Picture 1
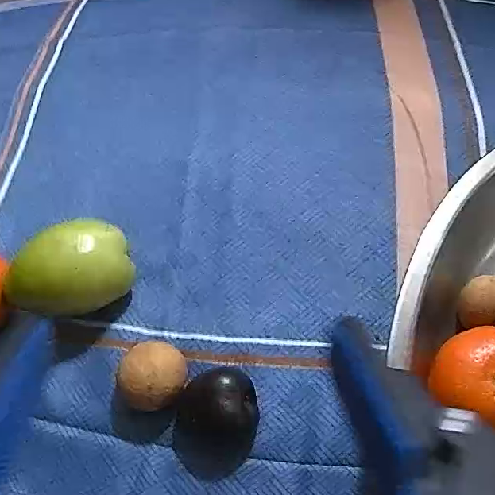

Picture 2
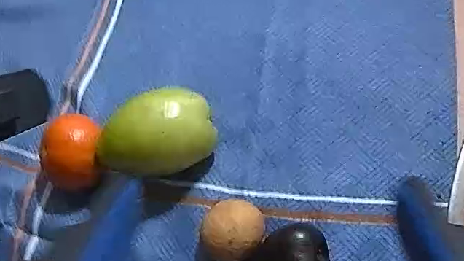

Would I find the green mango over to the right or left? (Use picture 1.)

left

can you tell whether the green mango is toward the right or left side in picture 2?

left

